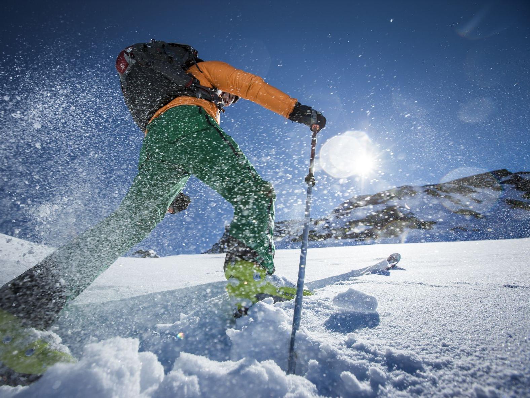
The camera is separated from the black glove at (307,116) by 138.0 cm.
From where the picture was taken, the ski boot at (255,286) is about 104.9 cm away.
Going straight from the pant leg at (229,183) to the black backpack at (158,78) covers 58.5 cm.
